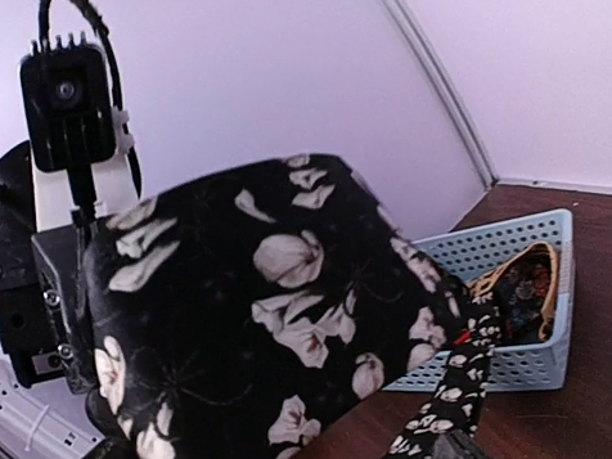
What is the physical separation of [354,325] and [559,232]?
0.48 metres

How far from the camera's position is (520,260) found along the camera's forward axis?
0.47m

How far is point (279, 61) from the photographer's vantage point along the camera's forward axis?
643 mm

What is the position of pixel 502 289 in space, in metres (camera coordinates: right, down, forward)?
(0.229, 0.070, 0.474)

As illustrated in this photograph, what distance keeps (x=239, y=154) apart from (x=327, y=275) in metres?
0.55

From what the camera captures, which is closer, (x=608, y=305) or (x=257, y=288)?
(x=257, y=288)

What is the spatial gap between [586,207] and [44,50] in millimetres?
671

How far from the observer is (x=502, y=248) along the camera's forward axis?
1.780 ft

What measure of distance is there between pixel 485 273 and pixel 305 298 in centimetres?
49.4

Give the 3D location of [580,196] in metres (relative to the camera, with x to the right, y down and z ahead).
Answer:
(0.429, -0.051, 0.590)

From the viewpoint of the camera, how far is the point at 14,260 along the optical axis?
14.9cm

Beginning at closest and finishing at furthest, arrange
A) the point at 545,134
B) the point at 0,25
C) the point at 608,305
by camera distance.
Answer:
the point at 608,305
the point at 0,25
the point at 545,134

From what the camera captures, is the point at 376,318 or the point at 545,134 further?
the point at 545,134

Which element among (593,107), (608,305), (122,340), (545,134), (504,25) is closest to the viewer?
(122,340)

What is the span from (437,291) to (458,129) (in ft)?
2.46

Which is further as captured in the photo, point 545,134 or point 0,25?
point 545,134

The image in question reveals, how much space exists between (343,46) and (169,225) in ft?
2.19

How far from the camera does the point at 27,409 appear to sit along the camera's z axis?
15.18 inches

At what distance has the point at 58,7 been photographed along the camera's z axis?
47.5cm

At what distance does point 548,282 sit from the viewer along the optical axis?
0.45m

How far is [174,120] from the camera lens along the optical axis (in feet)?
1.93

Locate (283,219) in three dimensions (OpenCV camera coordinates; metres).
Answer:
(-0.006, -0.003, 0.111)

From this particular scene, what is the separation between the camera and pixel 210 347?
92mm
